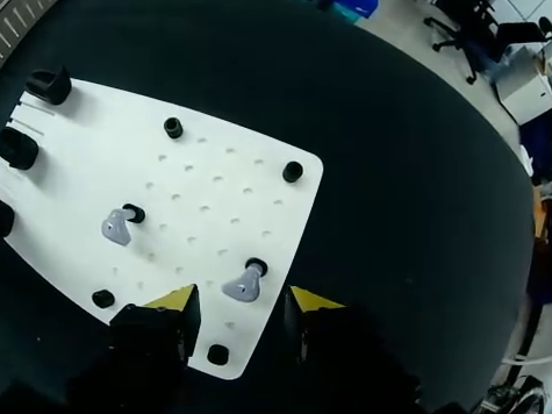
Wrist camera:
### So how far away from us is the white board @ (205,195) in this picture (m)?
0.144 m

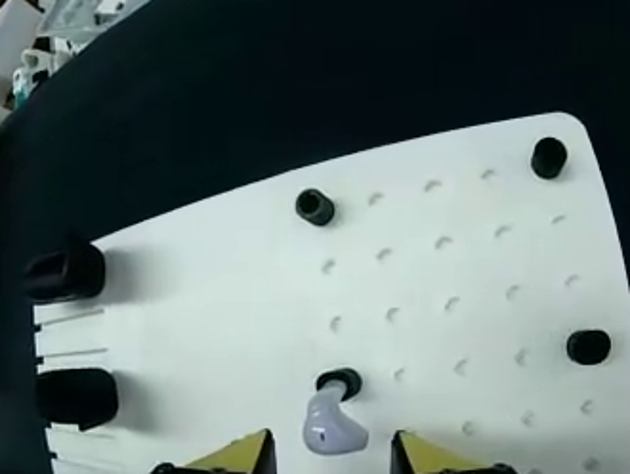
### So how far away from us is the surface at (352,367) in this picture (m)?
0.129 m

